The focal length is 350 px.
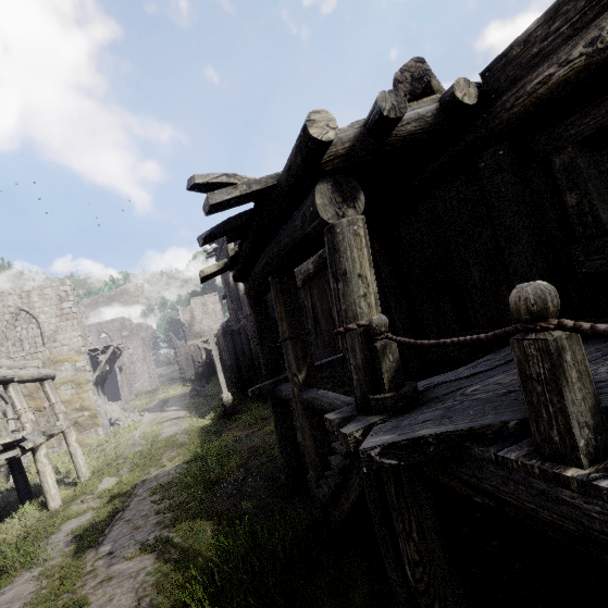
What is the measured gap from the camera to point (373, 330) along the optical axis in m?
3.10

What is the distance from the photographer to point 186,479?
391 inches

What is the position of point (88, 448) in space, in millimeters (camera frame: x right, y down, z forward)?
(-13324, 8925, 20779)

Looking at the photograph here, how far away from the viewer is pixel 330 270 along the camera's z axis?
347 cm

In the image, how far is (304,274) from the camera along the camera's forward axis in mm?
10302

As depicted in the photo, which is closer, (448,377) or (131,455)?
(448,377)

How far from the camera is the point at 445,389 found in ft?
10.1

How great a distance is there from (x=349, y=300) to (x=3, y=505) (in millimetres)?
19762

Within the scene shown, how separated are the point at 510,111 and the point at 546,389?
3442mm

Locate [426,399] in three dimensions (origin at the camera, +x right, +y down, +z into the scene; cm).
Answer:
(102, 80, 295)

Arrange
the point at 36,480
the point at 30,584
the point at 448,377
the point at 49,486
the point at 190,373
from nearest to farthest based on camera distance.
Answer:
1. the point at 448,377
2. the point at 30,584
3. the point at 49,486
4. the point at 36,480
5. the point at 190,373

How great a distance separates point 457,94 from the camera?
3729 mm

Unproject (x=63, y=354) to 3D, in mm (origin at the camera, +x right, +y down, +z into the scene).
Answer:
(-16177, 3355, 22597)

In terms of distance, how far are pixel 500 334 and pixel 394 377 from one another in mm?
1323

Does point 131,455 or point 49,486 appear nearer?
point 49,486

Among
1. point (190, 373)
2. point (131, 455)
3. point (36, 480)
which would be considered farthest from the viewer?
point (190, 373)

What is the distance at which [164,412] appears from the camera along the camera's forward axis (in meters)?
26.2

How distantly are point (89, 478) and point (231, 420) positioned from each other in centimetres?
658

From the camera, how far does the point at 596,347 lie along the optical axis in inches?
123

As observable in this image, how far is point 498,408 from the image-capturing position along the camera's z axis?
2119 mm

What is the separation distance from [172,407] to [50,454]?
8698 millimetres

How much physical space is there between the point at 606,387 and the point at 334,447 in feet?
8.35

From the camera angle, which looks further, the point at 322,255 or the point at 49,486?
the point at 49,486
